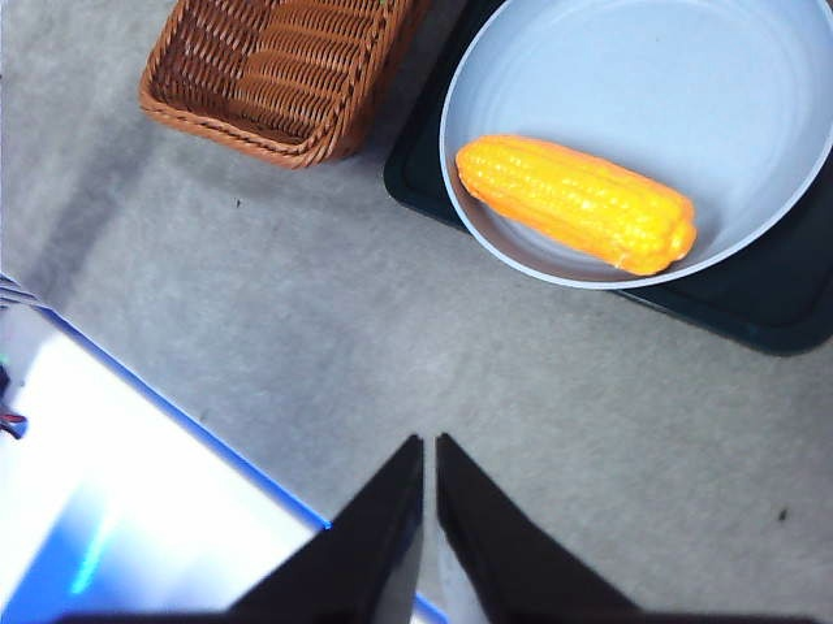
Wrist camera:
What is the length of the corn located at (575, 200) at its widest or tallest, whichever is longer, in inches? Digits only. 5.2
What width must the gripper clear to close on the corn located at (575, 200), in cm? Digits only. 4.5
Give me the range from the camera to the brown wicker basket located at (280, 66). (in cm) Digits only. 44.7
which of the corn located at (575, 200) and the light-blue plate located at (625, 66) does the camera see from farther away light-blue plate
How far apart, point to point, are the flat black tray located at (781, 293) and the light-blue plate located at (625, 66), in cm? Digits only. 15.2
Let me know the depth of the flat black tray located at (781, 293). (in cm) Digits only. 27.9
